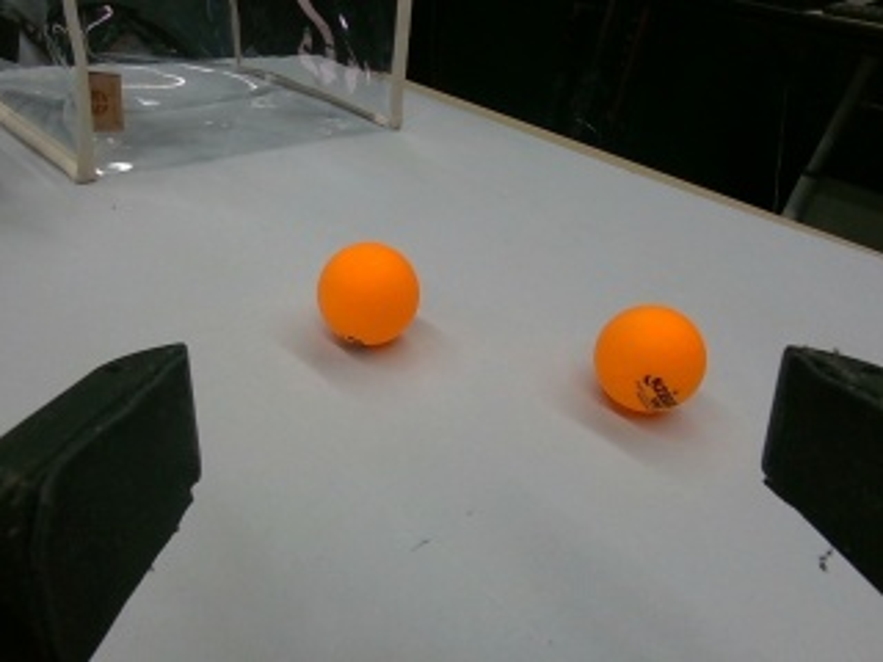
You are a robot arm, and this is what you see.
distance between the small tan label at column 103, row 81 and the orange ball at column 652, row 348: 306 millimeters.
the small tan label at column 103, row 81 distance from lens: 316 millimeters.
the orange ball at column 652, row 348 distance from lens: 208 millimeters.
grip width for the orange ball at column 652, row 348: 38 millimeters.
